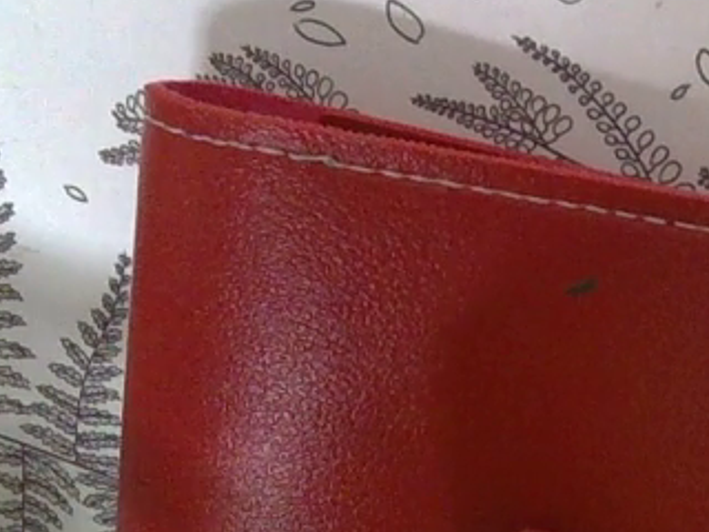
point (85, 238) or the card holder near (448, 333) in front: The card holder near (448, 333)
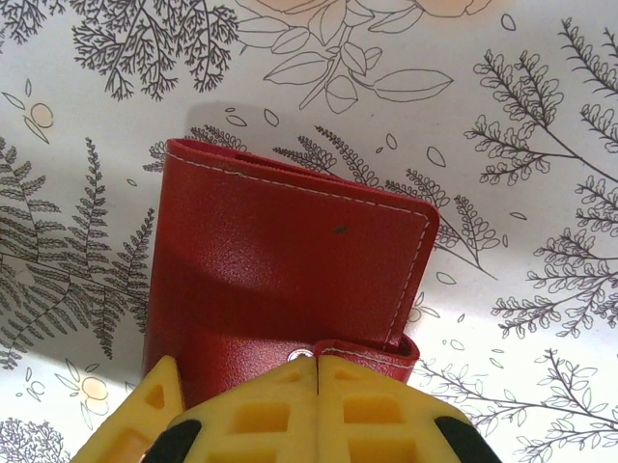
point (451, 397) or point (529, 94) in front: Point (529, 94)
